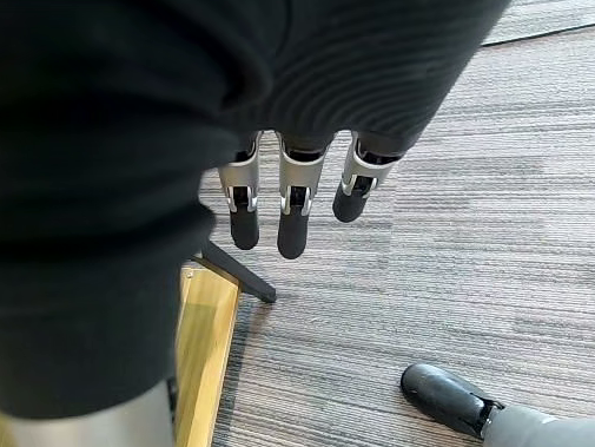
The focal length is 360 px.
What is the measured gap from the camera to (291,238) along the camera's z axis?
184mm

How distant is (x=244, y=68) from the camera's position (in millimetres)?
58

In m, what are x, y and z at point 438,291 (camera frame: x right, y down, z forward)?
(0.212, 0.104, 0.549)

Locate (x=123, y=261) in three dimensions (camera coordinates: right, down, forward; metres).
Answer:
(-0.025, 0.005, 0.050)

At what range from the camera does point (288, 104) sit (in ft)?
0.249

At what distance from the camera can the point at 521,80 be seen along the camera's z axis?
25.50 inches

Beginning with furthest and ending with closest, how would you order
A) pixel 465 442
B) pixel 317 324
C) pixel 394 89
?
pixel 317 324
pixel 465 442
pixel 394 89

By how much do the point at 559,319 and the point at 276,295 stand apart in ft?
1.324

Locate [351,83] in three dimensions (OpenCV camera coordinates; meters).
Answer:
(0.010, -0.027, 0.072)

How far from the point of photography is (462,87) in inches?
26.44

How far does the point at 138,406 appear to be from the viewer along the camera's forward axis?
57 mm

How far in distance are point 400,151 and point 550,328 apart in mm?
519

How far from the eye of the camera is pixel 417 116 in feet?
0.286

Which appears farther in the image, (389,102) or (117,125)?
(389,102)

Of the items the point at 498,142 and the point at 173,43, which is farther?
the point at 498,142

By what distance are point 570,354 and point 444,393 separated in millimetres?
169

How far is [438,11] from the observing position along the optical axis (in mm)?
60

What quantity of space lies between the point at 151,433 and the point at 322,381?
524 millimetres

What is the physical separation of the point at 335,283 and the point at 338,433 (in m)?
0.226

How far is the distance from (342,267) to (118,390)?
0.558m

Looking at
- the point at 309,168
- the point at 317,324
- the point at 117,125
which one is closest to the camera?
the point at 117,125

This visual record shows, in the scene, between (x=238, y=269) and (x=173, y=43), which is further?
(x=238, y=269)

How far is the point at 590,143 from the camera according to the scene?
580 millimetres
